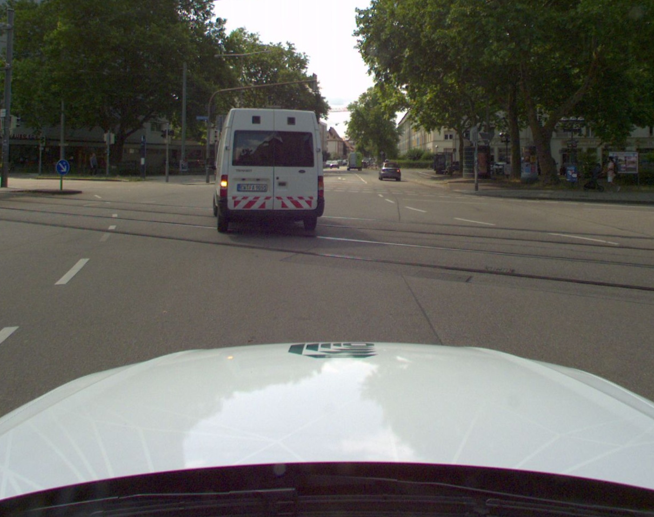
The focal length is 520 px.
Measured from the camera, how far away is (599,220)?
1263cm

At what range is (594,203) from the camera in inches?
776

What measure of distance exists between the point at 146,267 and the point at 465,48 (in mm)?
20981

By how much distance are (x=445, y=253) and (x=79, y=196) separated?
50.0 feet

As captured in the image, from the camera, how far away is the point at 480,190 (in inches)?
1075

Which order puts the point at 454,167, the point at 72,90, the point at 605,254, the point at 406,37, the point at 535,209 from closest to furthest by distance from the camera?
the point at 605,254 < the point at 535,209 < the point at 406,37 < the point at 72,90 < the point at 454,167

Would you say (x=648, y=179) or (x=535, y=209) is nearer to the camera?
(x=535, y=209)

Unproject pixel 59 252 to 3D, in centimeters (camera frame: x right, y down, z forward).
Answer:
(-410, -12, 817)

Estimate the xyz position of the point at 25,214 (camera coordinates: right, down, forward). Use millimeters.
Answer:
(-7273, -1058, 12676)

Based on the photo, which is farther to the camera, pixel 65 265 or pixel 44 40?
pixel 44 40

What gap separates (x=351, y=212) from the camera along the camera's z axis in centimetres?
1368

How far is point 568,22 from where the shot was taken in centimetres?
2271

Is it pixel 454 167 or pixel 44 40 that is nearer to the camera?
pixel 44 40

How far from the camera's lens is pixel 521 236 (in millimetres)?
9826

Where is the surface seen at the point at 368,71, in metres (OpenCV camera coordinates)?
(3.47, -15.30, 41.70)

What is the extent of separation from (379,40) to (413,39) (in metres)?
1.83

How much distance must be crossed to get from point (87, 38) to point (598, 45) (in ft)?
122

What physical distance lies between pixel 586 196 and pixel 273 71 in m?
51.6

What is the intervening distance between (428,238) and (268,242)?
279 centimetres

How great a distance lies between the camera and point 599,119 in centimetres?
3917

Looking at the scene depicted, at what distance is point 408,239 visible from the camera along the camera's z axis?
9266 millimetres

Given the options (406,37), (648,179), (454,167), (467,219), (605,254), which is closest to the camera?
(605,254)

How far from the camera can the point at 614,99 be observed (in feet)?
107
